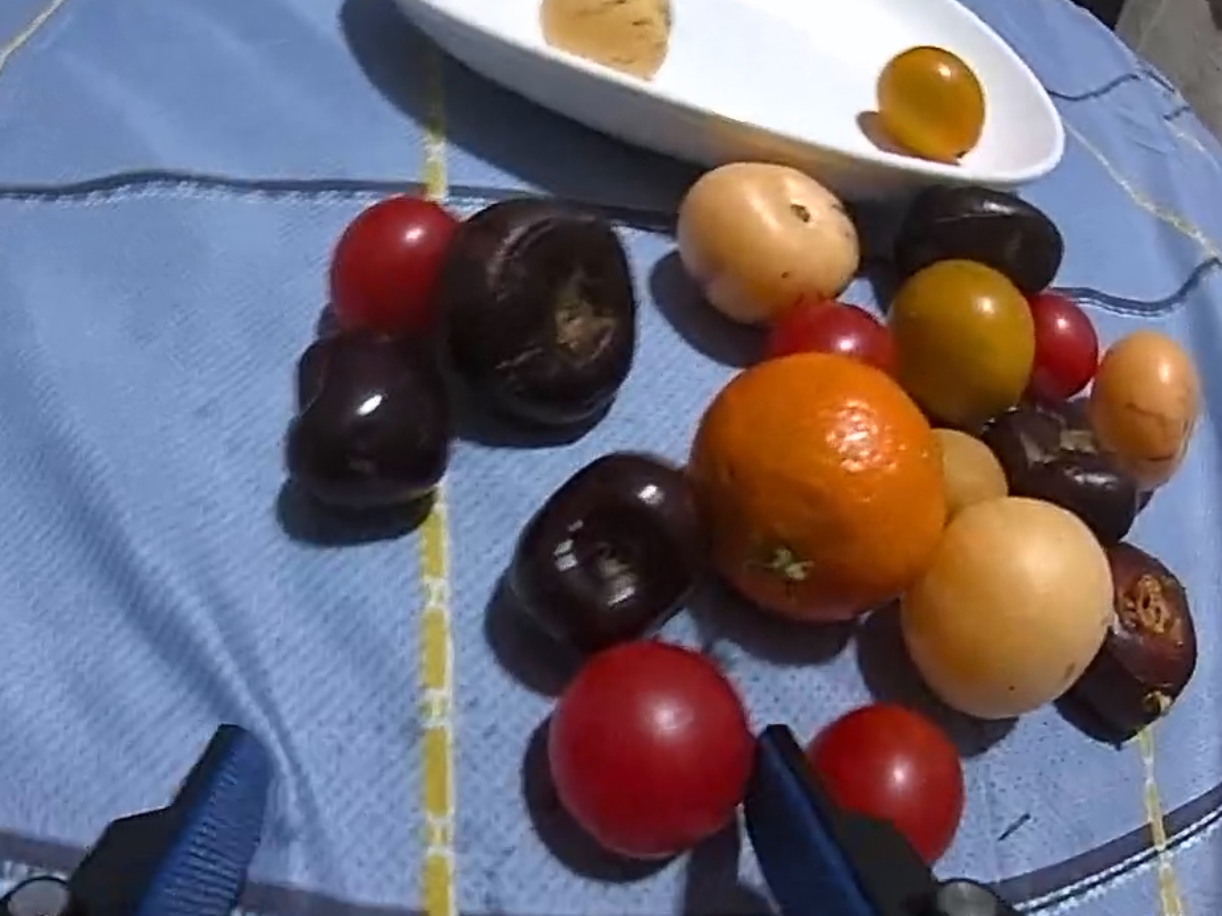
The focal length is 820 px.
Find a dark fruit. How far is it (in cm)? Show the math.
Location: (538, 298)
Edges: (535, 200), (535, 426)
Size in the image = 426 - 200 = 226 px
Real size ≈ 4.2 cm
Distance from the camera = focal length * real size / size in the image = 820 * 4.2 / 226 = 15.2 cm
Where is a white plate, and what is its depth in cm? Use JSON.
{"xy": [788, 17], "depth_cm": 27.5}
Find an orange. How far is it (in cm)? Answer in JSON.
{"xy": [817, 478], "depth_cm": 11.6}
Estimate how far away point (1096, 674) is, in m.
0.134
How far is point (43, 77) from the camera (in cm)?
21.2
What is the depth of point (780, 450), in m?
0.118
